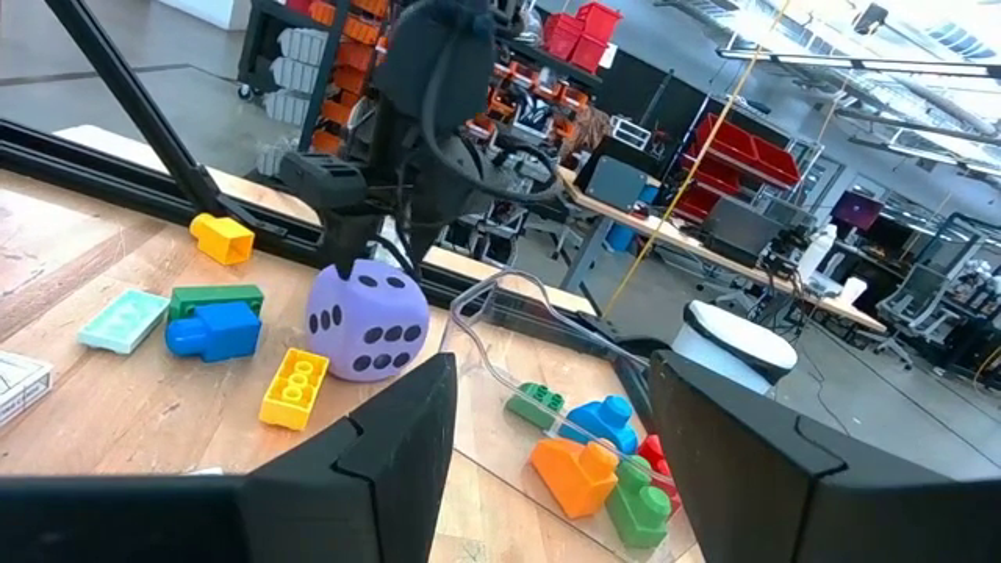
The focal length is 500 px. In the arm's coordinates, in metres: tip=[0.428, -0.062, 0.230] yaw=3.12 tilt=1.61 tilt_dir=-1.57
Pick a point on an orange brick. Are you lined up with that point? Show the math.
Orange brick: at (574, 466)
Spot straight below the gripper: below the image
Error right in the image: about 0.119 m
Error up in the image: about 0.227 m
Image right, in the arm's axes = (cos(yaw), sin(yaw)) = (cos(3.12), sin(3.12)) = (-1.000, 0.022)
Image up, in the arm's axes = (-sin(yaw), cos(yaw)) = (-0.022, -1.000)
Move = error right * image right + error up * image up = 0.119 * (-1.000, 0.022) + 0.227 * (-0.022, -1.000) = (-0.124, -0.224) m
Target = tip + move = (0.428, -0.062) + (-0.124, -0.224) = (0.304, -0.286) m
Length of the move = sqrt((-0.124)^2 + (-0.224)^2) = 0.256 m
Lined up (within 0.02 m)? 0.256 >= 0.02, so no
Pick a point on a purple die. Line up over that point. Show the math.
Purple die: at (366, 311)
Spot straight below the gripper: below the image
Error right in the image: about -0.074 m
Error up in the image: about 0.270 m
Image right, in the arm's axes = (cos(yaw), sin(yaw)) = (cos(3.12), sin(3.12)) = (-1.000, 0.022)
Image up, in the arm's axes = (-sin(yaw), cos(yaw)) = (-0.022, -1.000)
Move = error right * image right + error up * image up = -0.074 * (-1.000, 0.022) + 0.270 * (-0.022, -1.000) = (0.068, -0.272) m
Target = tip + move = (0.428, -0.062) + (0.068, -0.272) = (0.496, -0.334) m
Length of the move = sqrt(0.068^2 + (-0.272)^2) = 0.280 m
Already lined up (within 0.02 m)? 0.280 >= 0.02, so no
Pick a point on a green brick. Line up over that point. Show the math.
Green brick: at (196, 296)
Spot straight below the gripper: below the image
Error right in the image: about -0.199 m
Error up in the image: about 0.266 m
Image right, in the arm's axes = (cos(yaw), sin(yaw)) = (cos(3.12), sin(3.12)) = (-1.000, 0.022)
Image up, in the arm's axes = (-sin(yaw), cos(yaw)) = (-0.022, -1.000)
Move = error right * image right + error up * image up = -0.199 * (-1.000, 0.022) + 0.266 * (-0.022, -1.000) = (0.193, -0.270) m
Target = tip + move = (0.428, -0.062) + (0.193, -0.270) = (0.621, -0.332) m
Length of the move = sqrt(0.193^2 + (-0.270)^2) = 0.332 m
Already lined up (within 0.02 m)? 0.332 >= 0.02, so no
